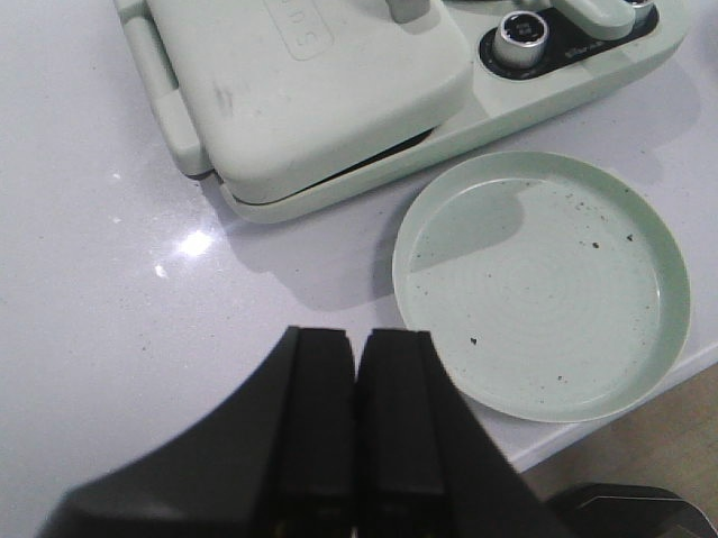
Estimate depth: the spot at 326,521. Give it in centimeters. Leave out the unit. 7.4
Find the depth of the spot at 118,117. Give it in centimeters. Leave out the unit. 43.5
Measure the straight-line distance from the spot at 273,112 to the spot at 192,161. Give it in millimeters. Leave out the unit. 58
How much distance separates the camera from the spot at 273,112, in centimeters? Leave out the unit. 30.9
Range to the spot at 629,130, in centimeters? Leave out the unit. 41.7
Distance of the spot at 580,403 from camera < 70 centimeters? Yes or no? yes
